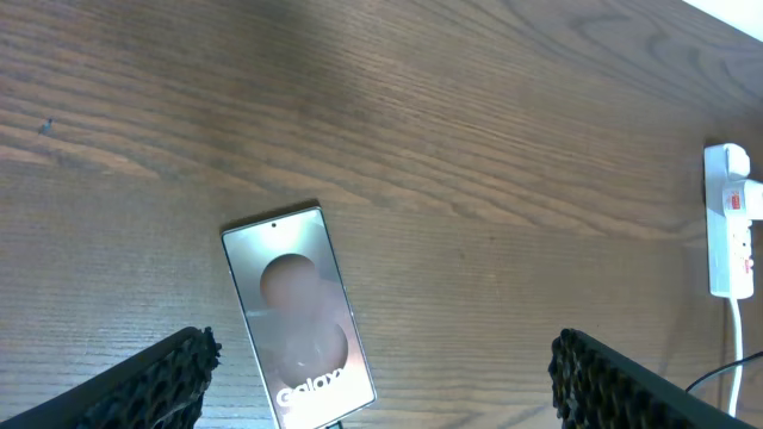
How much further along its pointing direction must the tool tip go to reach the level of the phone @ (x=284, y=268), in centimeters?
Roughly 16.9 cm
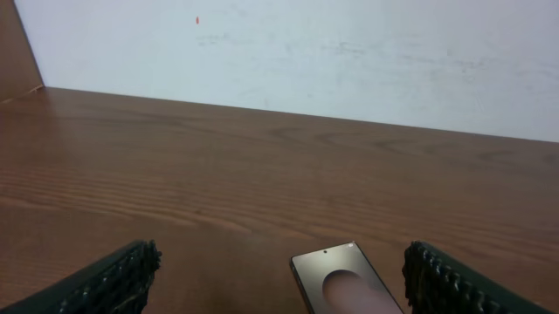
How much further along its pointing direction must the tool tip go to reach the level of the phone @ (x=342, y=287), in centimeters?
Roughly 10.8 cm
